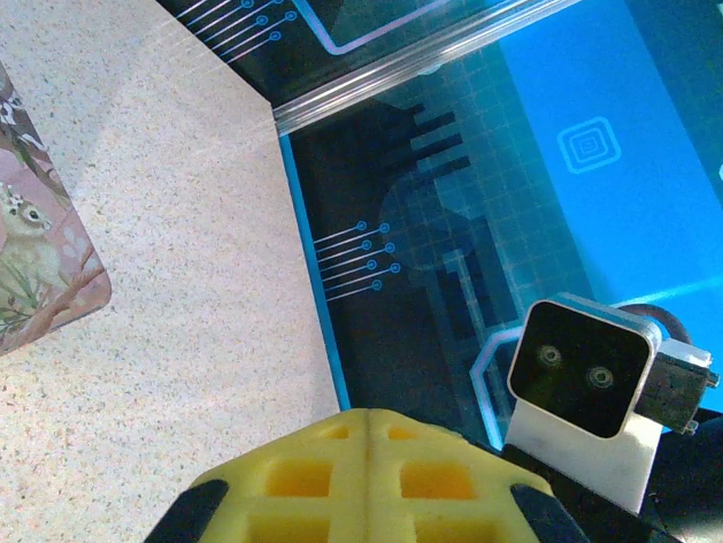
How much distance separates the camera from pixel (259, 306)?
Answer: Roughly 568 mm.
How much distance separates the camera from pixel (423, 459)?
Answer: Roughly 70 mm.
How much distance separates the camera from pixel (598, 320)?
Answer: Roughly 153 mm.
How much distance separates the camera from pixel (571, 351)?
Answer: Roughly 158 mm.
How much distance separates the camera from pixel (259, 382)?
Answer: Roughly 517 mm.
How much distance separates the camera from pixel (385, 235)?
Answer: Roughly 781 mm.
